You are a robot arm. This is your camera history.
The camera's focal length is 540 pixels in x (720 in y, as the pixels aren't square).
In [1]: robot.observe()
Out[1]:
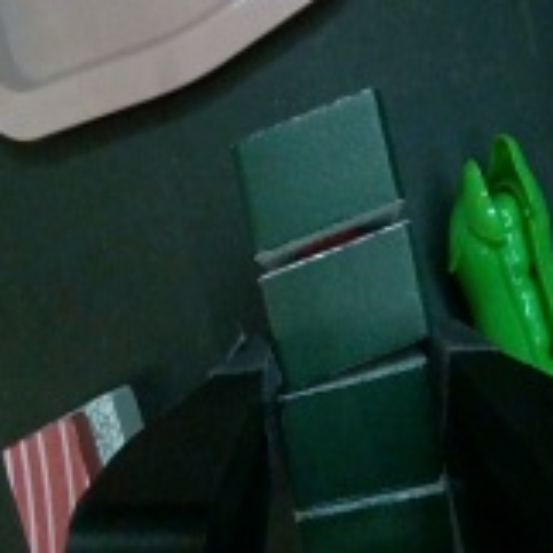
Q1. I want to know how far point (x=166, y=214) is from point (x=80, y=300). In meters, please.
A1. 0.039 metres

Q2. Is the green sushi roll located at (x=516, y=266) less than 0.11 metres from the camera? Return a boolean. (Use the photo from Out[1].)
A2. False

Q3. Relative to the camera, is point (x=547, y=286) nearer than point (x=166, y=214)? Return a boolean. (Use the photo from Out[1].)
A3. True

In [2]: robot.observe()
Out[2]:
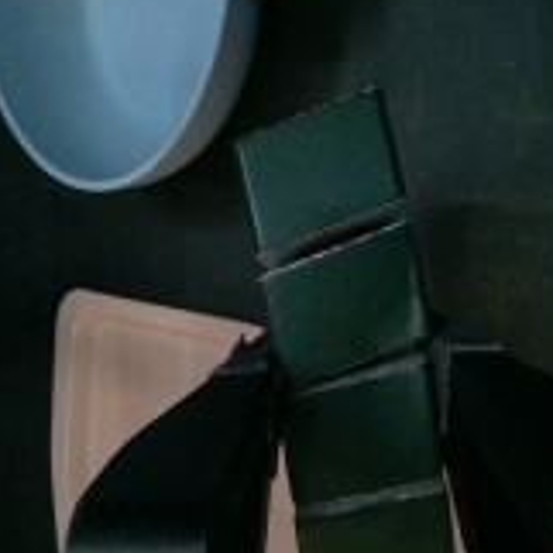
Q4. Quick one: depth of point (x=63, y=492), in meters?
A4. 0.273 metres

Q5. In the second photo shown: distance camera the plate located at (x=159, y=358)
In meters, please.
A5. 0.248 metres

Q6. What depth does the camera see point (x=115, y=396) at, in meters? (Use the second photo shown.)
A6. 0.262 metres

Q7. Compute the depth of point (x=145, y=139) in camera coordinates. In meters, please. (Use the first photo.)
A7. 0.206 metres

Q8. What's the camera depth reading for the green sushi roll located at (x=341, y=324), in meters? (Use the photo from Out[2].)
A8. 0.119 metres

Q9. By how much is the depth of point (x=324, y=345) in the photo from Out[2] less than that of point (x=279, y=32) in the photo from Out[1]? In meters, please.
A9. 0.084 metres

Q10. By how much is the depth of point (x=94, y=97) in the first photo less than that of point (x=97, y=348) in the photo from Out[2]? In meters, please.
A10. 0.065 metres

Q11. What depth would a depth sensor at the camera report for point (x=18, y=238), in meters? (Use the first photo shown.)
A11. 0.207 metres

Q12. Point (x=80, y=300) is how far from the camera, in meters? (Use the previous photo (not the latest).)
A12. 0.204 metres

